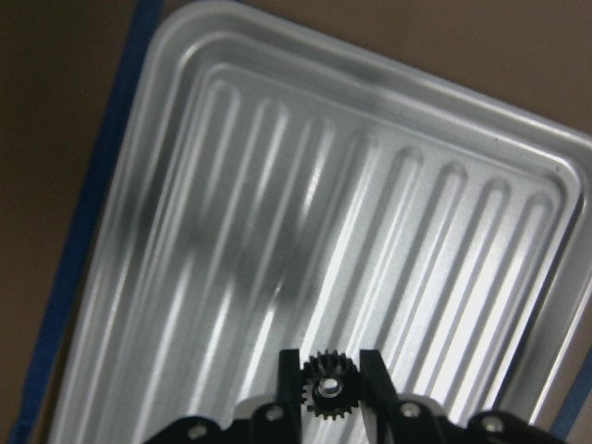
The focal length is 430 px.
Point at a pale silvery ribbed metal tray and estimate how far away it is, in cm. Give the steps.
Location: (315, 196)
Opposite edges: (104, 213), (572, 330)
Apparent size = sqrt((572 - 104)^2 + (330 - 213)^2) = 482 px
True size: about 20.7 cm
Distance = focal length * true size / apparent size = 430 * 20.7 / 482 = 18.5 cm
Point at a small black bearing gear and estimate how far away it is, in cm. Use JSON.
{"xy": [331, 381], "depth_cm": 13.9}
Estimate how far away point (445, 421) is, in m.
0.11
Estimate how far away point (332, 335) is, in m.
0.19
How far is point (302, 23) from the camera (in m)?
0.17
